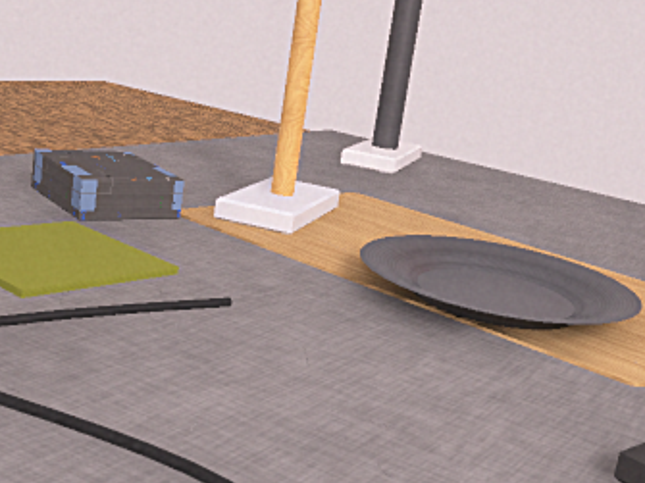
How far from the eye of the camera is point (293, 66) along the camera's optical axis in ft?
2.238

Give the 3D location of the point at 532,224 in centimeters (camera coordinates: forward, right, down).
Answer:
(82.2, 17.2, -1.4)

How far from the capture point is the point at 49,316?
44.9 centimetres

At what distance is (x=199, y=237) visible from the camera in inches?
24.71

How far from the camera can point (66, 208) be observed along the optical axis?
0.638 m

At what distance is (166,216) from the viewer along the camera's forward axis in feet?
2.160

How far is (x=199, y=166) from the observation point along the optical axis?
2.783ft

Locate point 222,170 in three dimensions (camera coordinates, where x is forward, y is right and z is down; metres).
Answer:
(0.847, -0.084, -0.060)

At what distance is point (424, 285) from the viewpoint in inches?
22.67

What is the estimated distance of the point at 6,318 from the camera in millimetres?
437

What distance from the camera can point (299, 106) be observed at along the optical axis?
688 millimetres

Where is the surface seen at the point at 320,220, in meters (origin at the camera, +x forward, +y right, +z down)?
(0.714, -0.001, -0.015)
